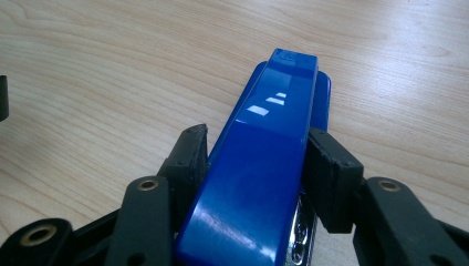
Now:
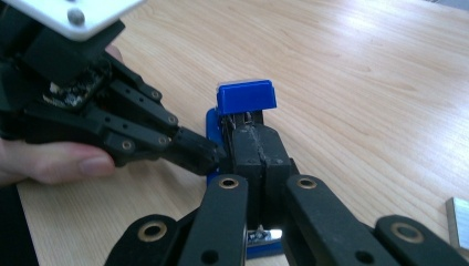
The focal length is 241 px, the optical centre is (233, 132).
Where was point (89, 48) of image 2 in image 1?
moved
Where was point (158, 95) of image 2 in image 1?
moved
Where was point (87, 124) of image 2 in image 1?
moved
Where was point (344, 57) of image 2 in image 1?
[394, 36]
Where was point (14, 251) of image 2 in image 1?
out of view
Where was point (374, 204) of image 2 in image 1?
out of view
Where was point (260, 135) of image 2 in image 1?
moved
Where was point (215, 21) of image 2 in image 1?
[153, 12]
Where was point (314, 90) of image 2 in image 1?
[400, 116]
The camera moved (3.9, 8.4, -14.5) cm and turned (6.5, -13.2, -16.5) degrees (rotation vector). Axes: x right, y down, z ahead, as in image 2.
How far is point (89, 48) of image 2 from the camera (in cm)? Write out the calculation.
Same point in image 1: it moved, so can't triangulate
Estimated depth ≈ 10.7 cm
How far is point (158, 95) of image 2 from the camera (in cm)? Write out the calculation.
Same point in image 1: it moved, so can't triangulate
Estimated depth ≈ 17.2 cm
